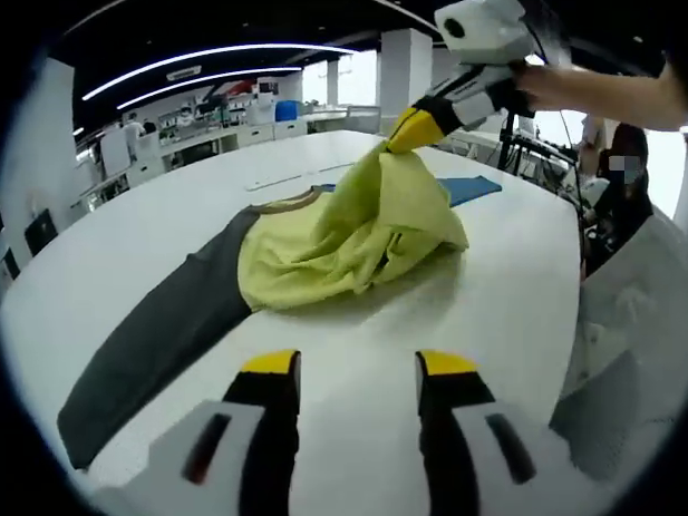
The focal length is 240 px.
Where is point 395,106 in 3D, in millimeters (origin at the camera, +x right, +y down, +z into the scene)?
(950, -2894, 3719)

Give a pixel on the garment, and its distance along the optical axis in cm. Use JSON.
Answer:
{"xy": [345, 232], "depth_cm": 23.7}

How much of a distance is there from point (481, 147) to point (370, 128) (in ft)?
4.369

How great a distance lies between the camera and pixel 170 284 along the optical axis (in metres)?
0.228

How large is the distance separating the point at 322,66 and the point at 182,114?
4.037 m

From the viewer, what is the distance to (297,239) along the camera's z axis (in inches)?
11.02

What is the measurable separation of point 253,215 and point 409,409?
326mm

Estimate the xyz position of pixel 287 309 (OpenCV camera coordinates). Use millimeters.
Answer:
(-52, 47, 208)

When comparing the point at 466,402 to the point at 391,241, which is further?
the point at 391,241

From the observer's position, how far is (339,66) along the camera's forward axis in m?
4.676

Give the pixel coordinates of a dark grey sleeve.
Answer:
(155,332)

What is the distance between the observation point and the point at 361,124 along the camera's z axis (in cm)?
254.5

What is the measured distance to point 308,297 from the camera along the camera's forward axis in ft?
0.676

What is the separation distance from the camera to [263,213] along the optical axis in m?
0.351

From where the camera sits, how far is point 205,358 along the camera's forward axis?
6.36 inches

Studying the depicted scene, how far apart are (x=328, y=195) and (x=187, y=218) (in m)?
0.276

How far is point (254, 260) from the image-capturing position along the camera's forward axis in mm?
251

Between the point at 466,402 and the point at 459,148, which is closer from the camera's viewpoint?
the point at 466,402

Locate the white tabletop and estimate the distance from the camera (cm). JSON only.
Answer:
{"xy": [512, 260], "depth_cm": 25.5}

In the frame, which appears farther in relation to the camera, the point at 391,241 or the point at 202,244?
the point at 202,244
